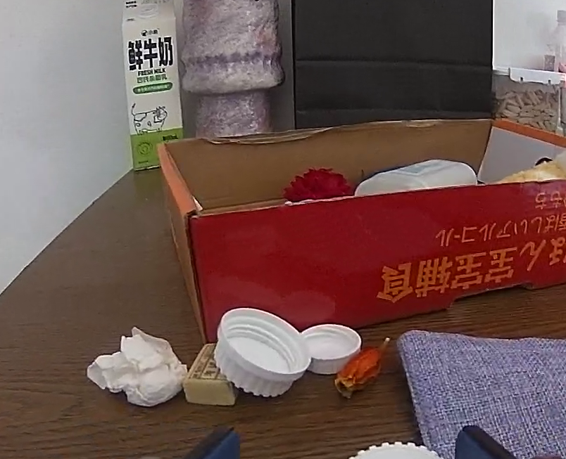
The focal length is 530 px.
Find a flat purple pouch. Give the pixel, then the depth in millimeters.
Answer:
(529, 399), 177 millimeters

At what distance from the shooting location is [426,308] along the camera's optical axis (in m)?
0.268

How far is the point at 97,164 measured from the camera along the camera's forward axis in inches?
31.28

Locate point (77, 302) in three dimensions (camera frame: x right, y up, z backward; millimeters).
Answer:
(-133, -43, -319)

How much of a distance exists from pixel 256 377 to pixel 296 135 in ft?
0.949

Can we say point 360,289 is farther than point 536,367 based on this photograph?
Yes

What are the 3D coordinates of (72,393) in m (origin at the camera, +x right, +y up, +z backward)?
(-0.101, -0.073, -0.225)

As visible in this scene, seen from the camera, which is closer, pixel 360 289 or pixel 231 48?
pixel 360 289

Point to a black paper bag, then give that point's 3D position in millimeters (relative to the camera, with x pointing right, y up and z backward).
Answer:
(392, 21), at (130, 268, -624)

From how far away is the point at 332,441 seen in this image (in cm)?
18.6

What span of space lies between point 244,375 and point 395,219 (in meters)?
0.100

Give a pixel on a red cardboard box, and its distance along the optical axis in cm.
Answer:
(424,259), 25.5 cm

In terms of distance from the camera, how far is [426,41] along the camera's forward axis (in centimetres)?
62.6

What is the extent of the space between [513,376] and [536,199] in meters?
0.115

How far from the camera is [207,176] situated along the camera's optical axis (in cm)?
44.4

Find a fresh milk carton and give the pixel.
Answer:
(152, 82)

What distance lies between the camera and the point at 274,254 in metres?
0.232

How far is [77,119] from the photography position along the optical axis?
2.533ft

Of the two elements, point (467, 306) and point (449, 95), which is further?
point (449, 95)

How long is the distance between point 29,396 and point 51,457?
5.1 centimetres

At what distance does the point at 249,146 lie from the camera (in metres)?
0.445
